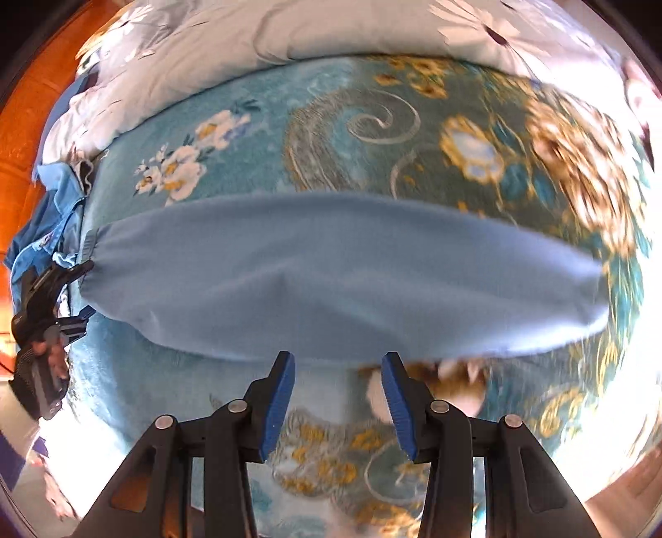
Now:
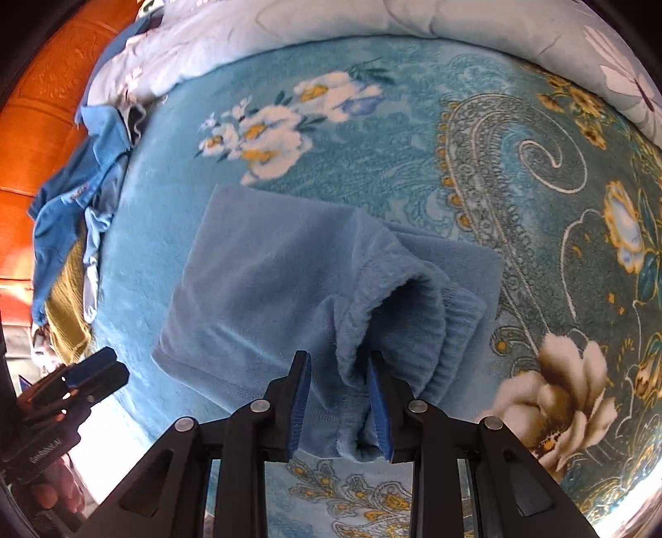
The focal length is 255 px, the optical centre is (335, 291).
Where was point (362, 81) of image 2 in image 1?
[238, 113]
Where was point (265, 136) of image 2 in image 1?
[177, 170]
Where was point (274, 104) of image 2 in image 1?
[183, 145]
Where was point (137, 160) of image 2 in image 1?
[91, 207]
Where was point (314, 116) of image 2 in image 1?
[207, 149]
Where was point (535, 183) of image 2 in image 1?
[362, 144]
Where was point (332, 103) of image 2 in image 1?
[218, 136]
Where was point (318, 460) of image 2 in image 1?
hidden
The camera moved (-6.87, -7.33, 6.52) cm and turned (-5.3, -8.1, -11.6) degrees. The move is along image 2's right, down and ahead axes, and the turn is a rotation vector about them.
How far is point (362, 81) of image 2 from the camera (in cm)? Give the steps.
In image 1: (238, 113)
Lens distortion: too large to triangulate
Estimated depth ≈ 19.0 cm
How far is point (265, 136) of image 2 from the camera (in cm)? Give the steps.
In image 1: (177, 170)
Lens distortion: too large to triangulate
Estimated depth ≈ 22.1 cm
